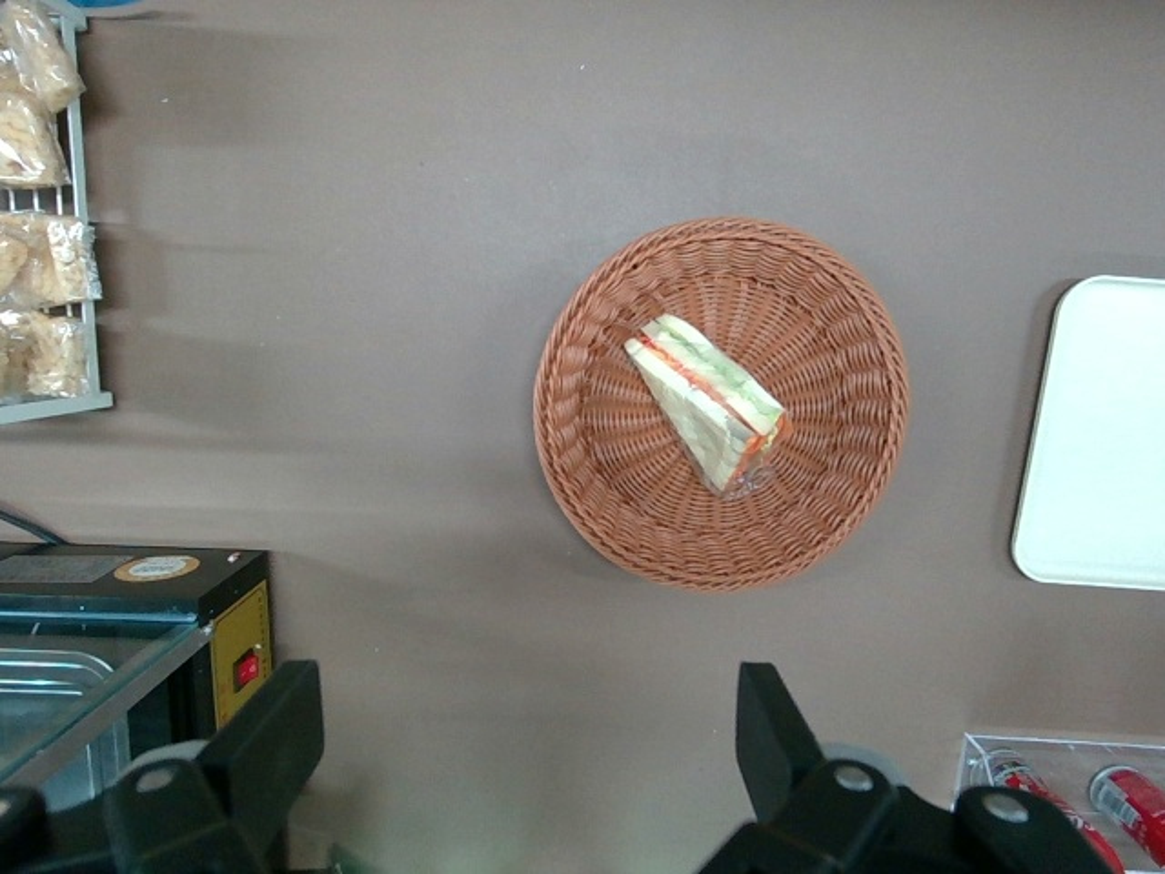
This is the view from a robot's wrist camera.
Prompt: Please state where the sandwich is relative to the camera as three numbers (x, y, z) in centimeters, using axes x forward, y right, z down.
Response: [50.0, 8.5, -3.2]

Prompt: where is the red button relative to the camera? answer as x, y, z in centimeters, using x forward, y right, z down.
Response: [58.6, -28.3, 18.7]

